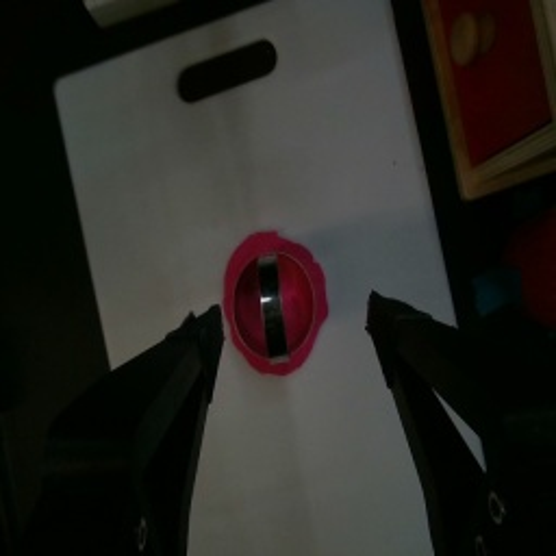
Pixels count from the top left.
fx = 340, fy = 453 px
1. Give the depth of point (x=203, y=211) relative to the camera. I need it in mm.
271 millimeters
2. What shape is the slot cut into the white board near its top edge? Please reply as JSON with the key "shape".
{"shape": "rounded rectangle"}
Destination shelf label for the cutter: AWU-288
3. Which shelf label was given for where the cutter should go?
AWU-288
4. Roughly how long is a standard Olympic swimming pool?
A standard Olympic swimming pool is 50 metres long.
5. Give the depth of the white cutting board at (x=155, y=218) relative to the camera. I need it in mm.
271 millimeters
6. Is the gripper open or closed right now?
The gripper is open.
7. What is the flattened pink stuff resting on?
The flattened pink stuff is resting on a white board.
